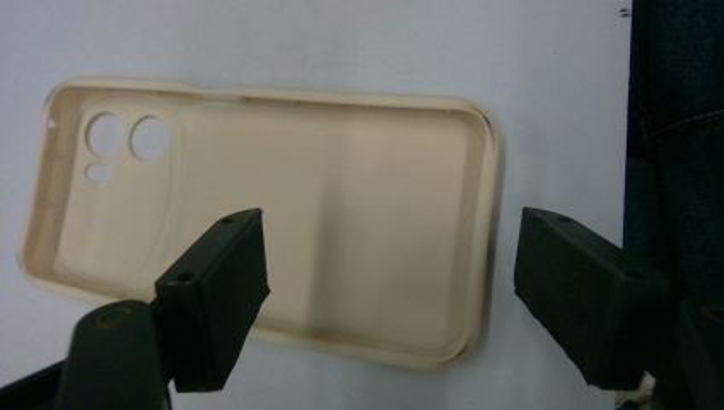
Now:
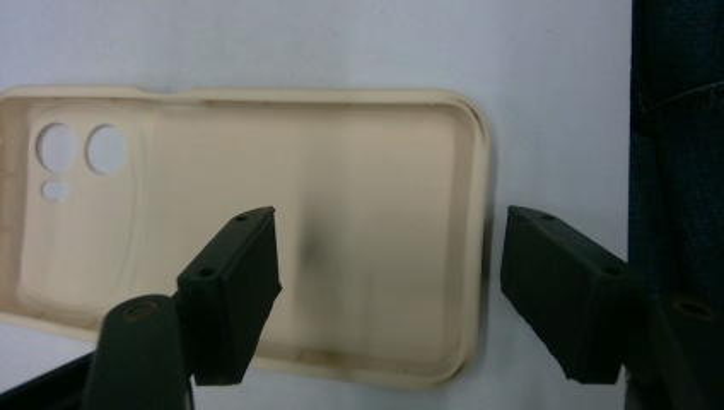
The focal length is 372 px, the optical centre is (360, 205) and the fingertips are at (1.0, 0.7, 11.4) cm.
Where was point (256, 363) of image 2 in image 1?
[272, 338]
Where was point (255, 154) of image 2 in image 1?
[283, 149]
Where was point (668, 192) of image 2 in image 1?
[666, 212]
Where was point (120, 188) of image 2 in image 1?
[158, 174]
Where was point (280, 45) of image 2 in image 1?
[313, 51]
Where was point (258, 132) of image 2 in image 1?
[288, 129]
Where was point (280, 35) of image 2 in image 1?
[314, 42]
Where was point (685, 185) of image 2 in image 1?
[682, 206]
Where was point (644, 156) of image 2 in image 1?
[645, 179]
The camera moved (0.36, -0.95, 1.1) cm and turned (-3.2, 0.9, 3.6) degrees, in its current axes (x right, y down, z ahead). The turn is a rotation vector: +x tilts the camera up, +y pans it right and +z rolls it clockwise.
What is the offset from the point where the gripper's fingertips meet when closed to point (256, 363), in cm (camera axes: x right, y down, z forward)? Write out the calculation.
Match in image 1: (272, 338)
Lens distortion: small
Corrected for the turn = (272, 338) rotated by (3.2, -0.9, -3.6) degrees = (275, 321)
Shift in y = 321 - 363 = -42 px
Pixels from centre = 321 - 205 = 116 px
Depth = (focal length × move down - pixels from centre × move ahead) / shift = (372 × (-0.95) - 116 × 1.1) / (-42) = (-353.4 - 127.6) / (-42) = -481 / (-42) = 11.5 cm
Right of the camera = (x - centre x) × depth / focal length = (256 - 360) × 11.5 / 372 = -3.2 cm
Down from the camera = (y - centre y) × depth / focal length = (363 - 205) × 11.5 / 372 = 4.9 cm
Offset = (right, down, depth) - fingertips = (-3.2, 4.9, 11.5) - (1.0, 0.7, 11.4) = (-4.2, 4.2, 0.1) cm
If I closed now, would that point be between the fingertips? no
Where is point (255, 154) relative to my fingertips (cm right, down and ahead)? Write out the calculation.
Match in image 1: (283, 149)
Lens distortion: small
Corrected for the turn = (283, 149) rotated by (3.2, -0.9, -3.6) degrees = (272, 133)
Shift in y = 133 - 154 = -21 px
Pixels from centre = 133 - 205 = -72 px
Depth = (focal length × move down - pixels from centre × move ahead) / shift = (372 × (-0.95) - (-72) × 1.1) / (-21) = (-353.4 - (-79.2)) / (-21) = -274.2 / (-21) = 13.1 cm
Right of the camera = (x - centre x) × depth / focal length = (255 - 360) × 13.1 / 372 = -3.7 cm
Down from the camera = (y - centre y) × depth / focal length = (154 - 205) × 13.1 / 372 = -1.8 cm
Offset = (right, down, depth) - fingertips = (-3.7, -1.8, 13.1) - (1.0, 0.7, 11.4) = (-4.7, -2.5, 1.7) cm
If I closed now, would that point be between the fingertips? no
